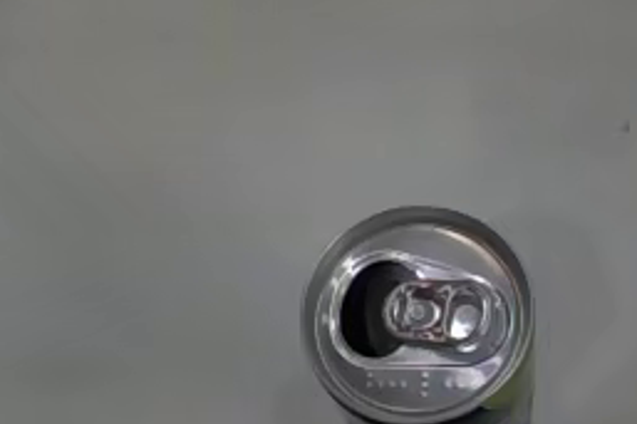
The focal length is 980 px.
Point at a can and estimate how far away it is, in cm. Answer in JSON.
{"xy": [420, 348], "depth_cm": 21.3}
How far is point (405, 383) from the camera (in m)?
0.210
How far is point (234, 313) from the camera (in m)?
0.334
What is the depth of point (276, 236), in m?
0.346
